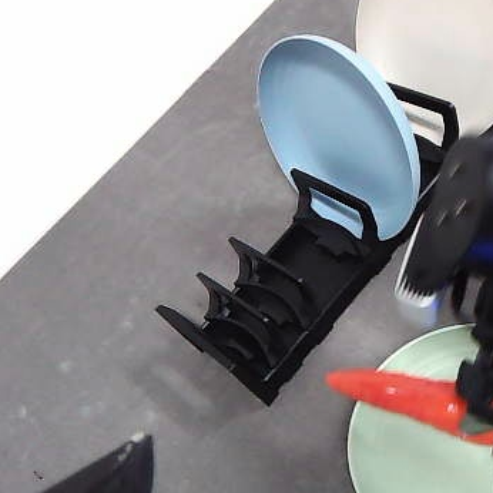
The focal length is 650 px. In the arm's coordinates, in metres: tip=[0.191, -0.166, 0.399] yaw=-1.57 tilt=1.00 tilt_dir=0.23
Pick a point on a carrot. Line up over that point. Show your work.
Carrot: pixel (411, 396)
Spot straight below the gripper: below the image
Offset right in the image ≈ -0.033 m
Offset up in the image ≈ 0.146 m
Image right, in the arm's axes = (cos(yaw), sin(yaw)) = (cos(-1.57), sin(-1.57)) = (0.001, -1.000)
Image up, in the arm's axes = (-sin(yaw), cos(yaw)) = (1.000, 0.001)
Move = offset right × image right + offset up × image up = -0.033 × (0.001, -1.000) + 0.146 × (1.000, 0.001) = (0.146, 0.033) m
New position = tip + move = (0.191, -0.166) + (0.146, 0.033) = (0.337, -0.133) m
Distance to move = √(0.146² + 0.033²) = 0.150 m
Lined up before moving (within 0.02 m)? 0.150 ≥ 0.02, so no
